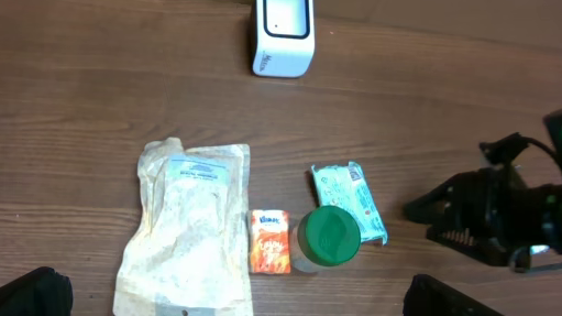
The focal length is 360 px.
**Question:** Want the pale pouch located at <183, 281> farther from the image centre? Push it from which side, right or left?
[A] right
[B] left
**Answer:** A

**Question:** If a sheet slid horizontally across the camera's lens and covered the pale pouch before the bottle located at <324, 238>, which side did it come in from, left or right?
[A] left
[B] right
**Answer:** A

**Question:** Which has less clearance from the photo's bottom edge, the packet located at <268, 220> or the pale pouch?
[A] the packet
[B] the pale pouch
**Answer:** B

